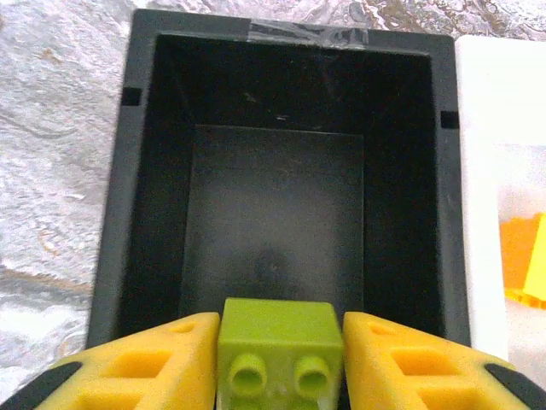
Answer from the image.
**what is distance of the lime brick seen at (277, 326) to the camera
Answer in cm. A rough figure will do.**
~8 centimeters.

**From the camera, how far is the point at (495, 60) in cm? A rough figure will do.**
~12 centimeters.

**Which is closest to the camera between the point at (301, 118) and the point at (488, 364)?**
The point at (488, 364).

